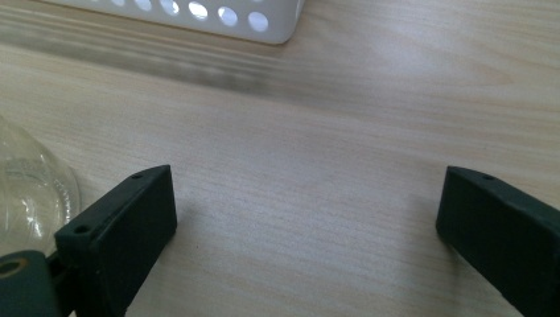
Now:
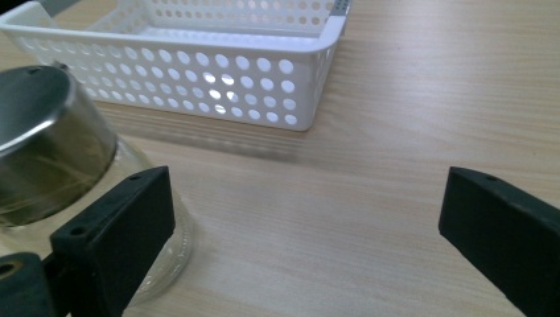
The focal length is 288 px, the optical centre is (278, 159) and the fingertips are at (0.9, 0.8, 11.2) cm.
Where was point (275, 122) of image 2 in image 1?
[234, 28]
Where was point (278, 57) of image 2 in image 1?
out of view
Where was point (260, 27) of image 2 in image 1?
out of view
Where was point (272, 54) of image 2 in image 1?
out of view
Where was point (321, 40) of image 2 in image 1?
out of view
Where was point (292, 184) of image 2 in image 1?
[256, 129]
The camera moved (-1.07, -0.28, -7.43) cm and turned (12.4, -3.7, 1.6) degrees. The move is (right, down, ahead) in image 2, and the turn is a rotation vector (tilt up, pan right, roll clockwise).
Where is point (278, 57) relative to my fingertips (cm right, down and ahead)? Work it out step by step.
In image 1: out of view, so can't triangulate
Depth by eye: about 16.6 cm
Right of the camera = (x - centre x) * depth / focal length = (278 - 278) * 16.6 / 288 = 0.0 cm
Down from the camera = (y - centre y) * depth / focal length = (57 - 159) * 16.6 / 288 = -5.9 cm
Offset = (right, down, depth) - fingertips = (0.0, -5.9, 16.6) - (0.9, 0.8, 11.2) = (-0.9, -6.7, 5.4) cm
Between the fingers? no
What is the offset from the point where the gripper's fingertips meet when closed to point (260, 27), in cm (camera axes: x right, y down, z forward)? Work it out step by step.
In image 1: out of view, so can't triangulate
Depth by eye: about 32.4 cm
Right of the camera: about -2.0 cm
Down from the camera: about -15.0 cm
Offset = (right, down, depth) - fingertips = (-2.0, -15.0, 32.4) - (0.9, 0.8, 11.2) = (-2.9, -15.8, 21.2) cm
Between the fingers? no
